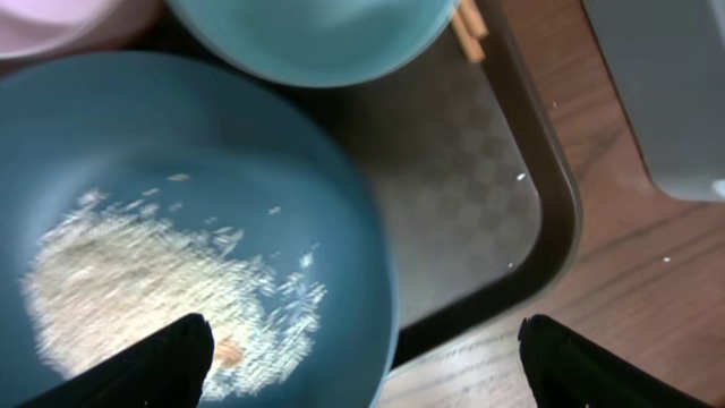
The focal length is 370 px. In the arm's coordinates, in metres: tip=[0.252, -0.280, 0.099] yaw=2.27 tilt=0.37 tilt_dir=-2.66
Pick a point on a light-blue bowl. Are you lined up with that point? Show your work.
Light-blue bowl: pixel (306, 43)
Where the gripper would land: (348, 257)
Error right in the image ≈ -0.021 m
Error up in the image ≈ 0.105 m
Image right, in the arm's axes = (cos(yaw), sin(yaw)) = (cos(2.27), sin(2.27)) = (-0.644, 0.765)
Image up, in the arm's axes = (-sin(yaw), cos(yaw)) = (-0.765, -0.644)
Move = error right × image right + error up × image up = -0.021 × (-0.644, 0.765) + 0.105 × (-0.765, -0.644) = (-0.067, -0.084) m
Target = tip + move = (0.252, -0.280) + (-0.067, -0.084) = (0.185, -0.364) m
Length of the move = √((-0.067)² + (-0.084)²) = 0.107 m
Lined up (within 0.02 m)? 0.107 ≥ 0.02, so no
